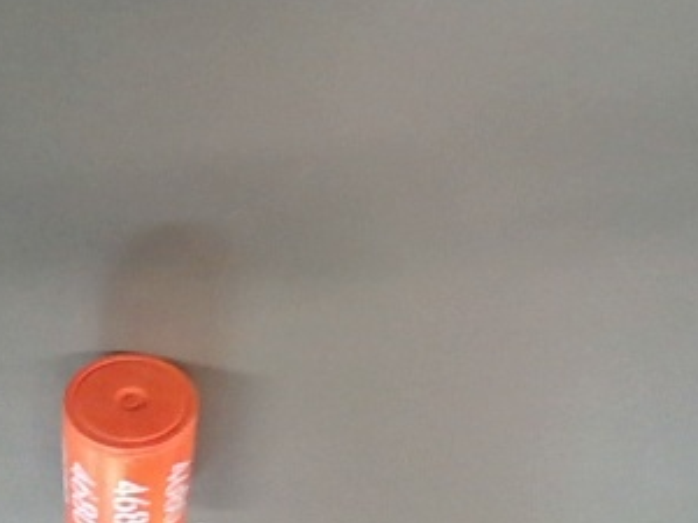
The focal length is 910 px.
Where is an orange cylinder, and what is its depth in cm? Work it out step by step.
Pixel: (131, 470)
Edge pixels: (63, 469), (194, 469)
Size in pixels = 194 - 63 = 131 px
True size ≈ 4.4 cm
Depth = focal length · true size / size in pixels = 910 · 4.4 / 131 = 30.6 cm
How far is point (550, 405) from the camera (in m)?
0.329
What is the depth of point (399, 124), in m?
0.259
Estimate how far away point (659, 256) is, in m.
0.284
